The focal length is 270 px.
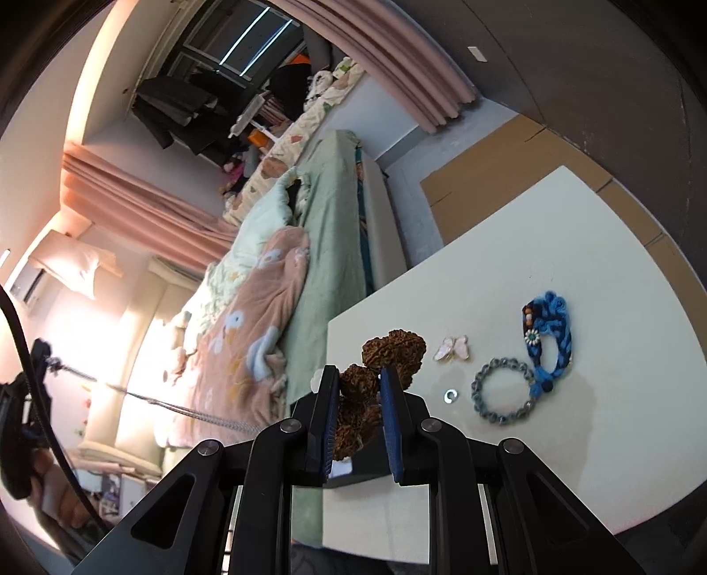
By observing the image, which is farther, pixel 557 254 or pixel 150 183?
pixel 150 183

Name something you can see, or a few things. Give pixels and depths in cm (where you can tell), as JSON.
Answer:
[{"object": "white table", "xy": [596, 442]}, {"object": "brown walnut-bead bracelet", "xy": [389, 354]}, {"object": "blue braided bracelet", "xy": [548, 340]}, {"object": "butterfly clip", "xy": [450, 349], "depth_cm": 26.8}, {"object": "small ring", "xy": [450, 394]}, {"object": "grey bead bracelet", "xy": [500, 396]}]

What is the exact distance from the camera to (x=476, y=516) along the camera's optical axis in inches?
1.59

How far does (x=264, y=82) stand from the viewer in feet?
5.699

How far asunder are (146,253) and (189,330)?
1.405m

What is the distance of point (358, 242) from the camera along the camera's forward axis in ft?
2.437

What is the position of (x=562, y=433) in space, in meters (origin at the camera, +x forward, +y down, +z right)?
(0.150, 0.101, 0.160)

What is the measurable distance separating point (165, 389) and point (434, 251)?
70.35 inches

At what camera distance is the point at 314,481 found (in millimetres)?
62

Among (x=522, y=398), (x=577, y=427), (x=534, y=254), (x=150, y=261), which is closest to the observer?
(x=577, y=427)

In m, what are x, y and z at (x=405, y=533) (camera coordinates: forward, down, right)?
(0.197, 0.228, 0.047)

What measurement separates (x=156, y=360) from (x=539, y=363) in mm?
2070

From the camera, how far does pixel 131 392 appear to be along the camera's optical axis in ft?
4.532

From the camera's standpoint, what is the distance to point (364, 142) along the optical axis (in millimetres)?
1504

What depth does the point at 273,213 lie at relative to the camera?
0.884 meters

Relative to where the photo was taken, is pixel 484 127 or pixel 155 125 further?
pixel 155 125

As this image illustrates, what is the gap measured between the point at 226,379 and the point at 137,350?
1.867 metres

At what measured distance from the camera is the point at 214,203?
6.494ft
